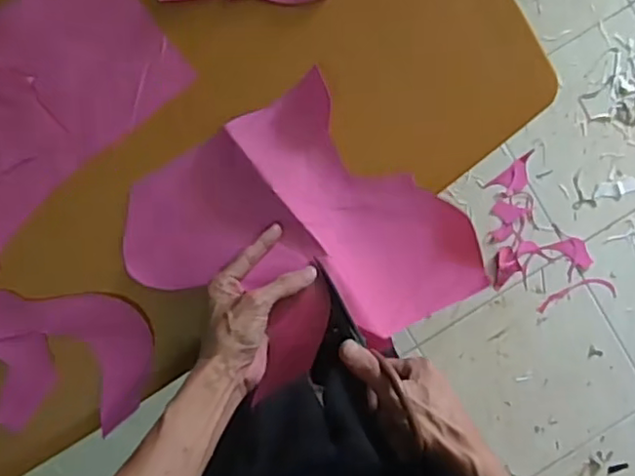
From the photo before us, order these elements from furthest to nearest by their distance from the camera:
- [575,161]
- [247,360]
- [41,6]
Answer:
[575,161] → [41,6] → [247,360]

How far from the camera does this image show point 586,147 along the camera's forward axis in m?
1.411

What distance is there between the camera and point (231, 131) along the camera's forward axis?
2.035 ft

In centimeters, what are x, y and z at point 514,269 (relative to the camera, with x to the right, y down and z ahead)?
(44.9, 7.2, 140.9)

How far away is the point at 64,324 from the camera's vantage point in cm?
63.6

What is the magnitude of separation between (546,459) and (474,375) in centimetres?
27.2

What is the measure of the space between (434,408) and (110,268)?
1.141ft

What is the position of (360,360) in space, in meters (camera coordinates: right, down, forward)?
(0.035, 0.100, 0.511)

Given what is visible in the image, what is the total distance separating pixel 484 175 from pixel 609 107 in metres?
0.333

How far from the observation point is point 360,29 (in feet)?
2.156

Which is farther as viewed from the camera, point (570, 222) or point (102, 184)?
point (570, 222)

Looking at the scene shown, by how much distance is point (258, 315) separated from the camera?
549 millimetres

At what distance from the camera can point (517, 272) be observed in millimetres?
1410

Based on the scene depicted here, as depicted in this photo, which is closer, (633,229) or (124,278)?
(124,278)

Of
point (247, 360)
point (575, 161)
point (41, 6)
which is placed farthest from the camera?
point (575, 161)

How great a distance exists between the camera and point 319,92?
633 mm

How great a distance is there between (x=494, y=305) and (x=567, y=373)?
0.787ft

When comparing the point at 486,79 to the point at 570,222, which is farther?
the point at 570,222

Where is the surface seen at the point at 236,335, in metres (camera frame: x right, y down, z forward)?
(-0.070, 0.084, 0.539)

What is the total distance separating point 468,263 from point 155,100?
367 mm

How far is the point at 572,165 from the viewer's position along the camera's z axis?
4.633ft

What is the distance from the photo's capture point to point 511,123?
26.37 inches

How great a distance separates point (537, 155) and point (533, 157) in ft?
0.040
